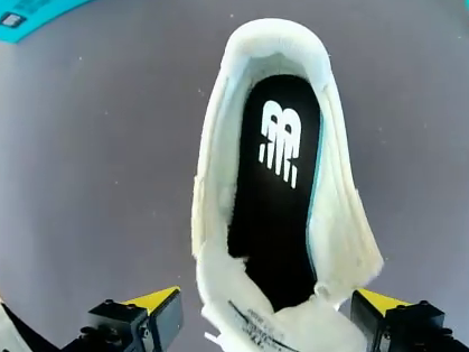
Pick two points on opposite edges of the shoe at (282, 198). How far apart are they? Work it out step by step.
True span ≈ 8.8 cm
Edge pixels: (193, 212), (354, 187)
Span in pixels = √((354 - 193)² + (212 - 187)²) = 163 px
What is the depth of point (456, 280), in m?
0.228
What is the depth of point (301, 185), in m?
0.162
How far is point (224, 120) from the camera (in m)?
0.126
